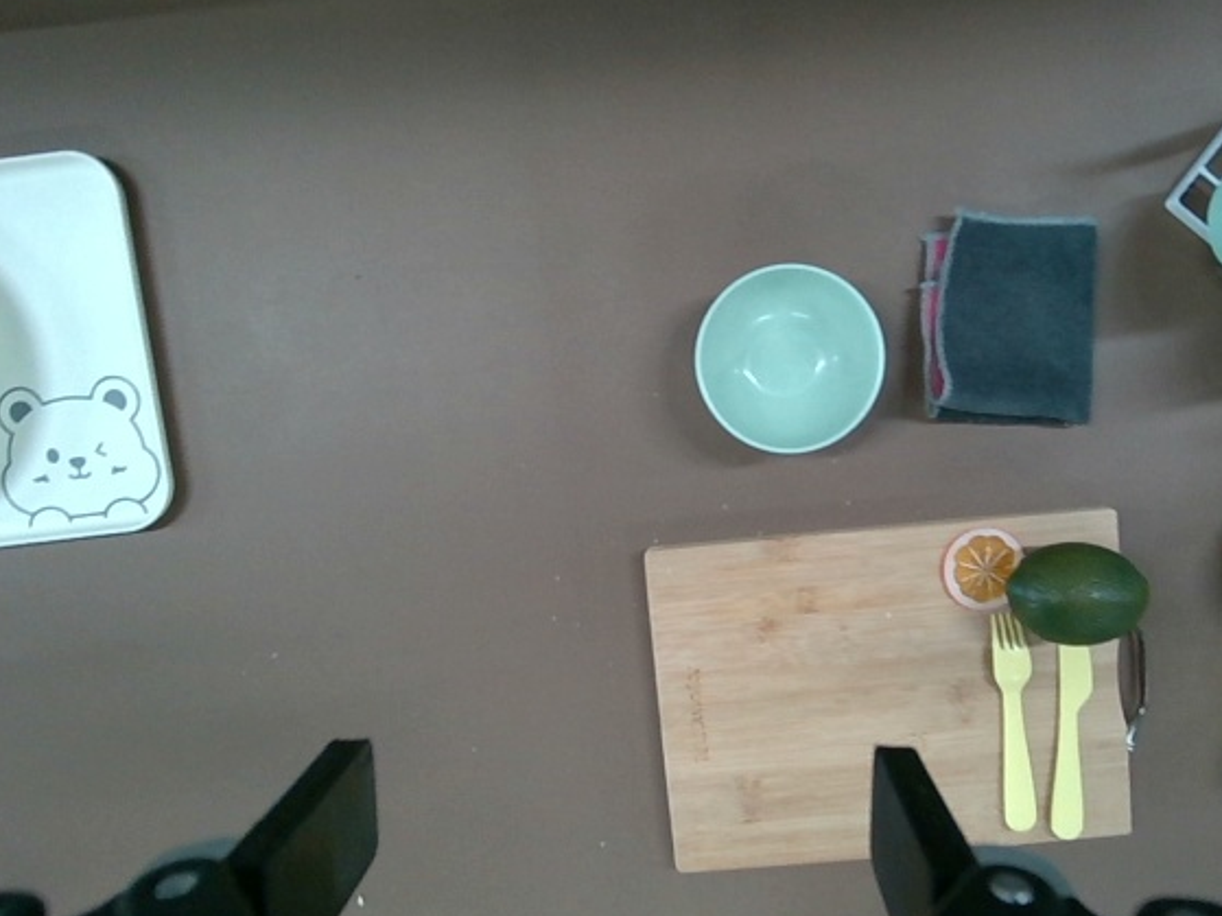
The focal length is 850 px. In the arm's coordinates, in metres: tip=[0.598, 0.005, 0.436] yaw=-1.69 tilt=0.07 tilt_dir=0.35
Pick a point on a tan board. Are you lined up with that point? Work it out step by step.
Tan board: pixel (805, 650)
Spot straight below the gripper: (686, 510)
Offset right in the picture ~ 0.081 m
Offset up in the picture ~ -0.098 m
Picture right, in the arm's axes = (cos(yaw), sin(yaw)) = (cos(-1.69), sin(-1.69)) = (-0.119, -0.993)
Picture up, in the arm's axes = (-sin(yaw), cos(yaw)) = (0.993, -0.119)
Move = offset right * picture right + offset up * picture up = 0.081 * (-0.119, -0.993) + (-0.098) * (0.993, -0.119) = (-0.107, -0.069) m
Target = tip + move = (0.598, 0.005) + (-0.107, -0.069) = (0.491, -0.064) m
Length of the move = sqrt((-0.107)**2 + (-0.069)**2) = 0.127 m
Lined up (within 0.02 m)? 0.127 >= 0.02, so no
